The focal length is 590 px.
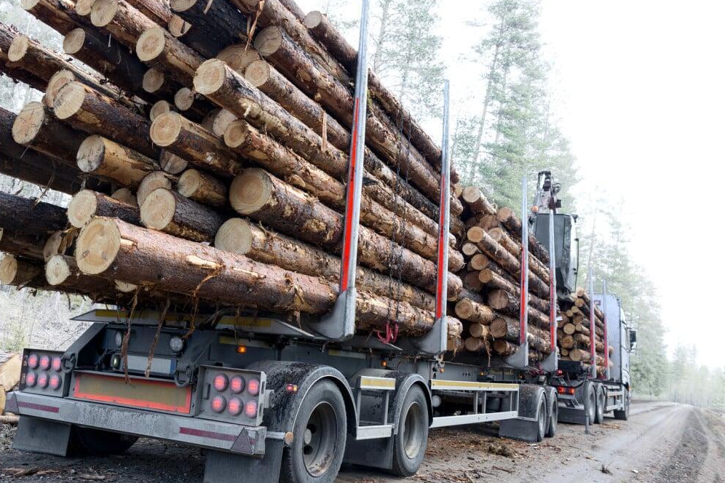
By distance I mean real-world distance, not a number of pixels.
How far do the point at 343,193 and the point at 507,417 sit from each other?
5546mm

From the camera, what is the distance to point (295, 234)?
5.01 m

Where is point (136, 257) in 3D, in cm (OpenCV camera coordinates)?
(-131, 9, 337)

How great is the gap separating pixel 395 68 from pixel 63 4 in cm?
1901

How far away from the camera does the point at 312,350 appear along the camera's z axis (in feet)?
18.3

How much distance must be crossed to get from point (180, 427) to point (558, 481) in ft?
16.2

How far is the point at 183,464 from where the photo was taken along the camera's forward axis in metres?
5.74

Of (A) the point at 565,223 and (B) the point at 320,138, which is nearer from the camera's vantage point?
(B) the point at 320,138

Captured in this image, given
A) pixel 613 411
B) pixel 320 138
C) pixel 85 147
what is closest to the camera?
pixel 85 147

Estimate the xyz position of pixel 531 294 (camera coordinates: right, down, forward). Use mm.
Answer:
(3292, 1024, 12012)

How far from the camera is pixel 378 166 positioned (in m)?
6.52

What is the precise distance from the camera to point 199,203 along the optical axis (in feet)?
14.4

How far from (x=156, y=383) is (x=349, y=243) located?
200 cm

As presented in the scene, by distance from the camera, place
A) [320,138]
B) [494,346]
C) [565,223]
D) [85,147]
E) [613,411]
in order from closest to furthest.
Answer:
[85,147], [320,138], [494,346], [565,223], [613,411]

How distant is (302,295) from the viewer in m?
4.69

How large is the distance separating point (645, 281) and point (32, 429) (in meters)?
69.9

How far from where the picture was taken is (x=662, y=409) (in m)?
33.1

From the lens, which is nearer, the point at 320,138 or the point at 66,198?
the point at 320,138

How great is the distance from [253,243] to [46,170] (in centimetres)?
218

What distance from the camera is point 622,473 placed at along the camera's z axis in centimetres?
860

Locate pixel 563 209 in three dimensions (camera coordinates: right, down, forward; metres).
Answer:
(12.35, -1.99, 37.58)

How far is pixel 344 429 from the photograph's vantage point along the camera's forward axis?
198 inches

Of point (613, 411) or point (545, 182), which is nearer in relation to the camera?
point (545, 182)
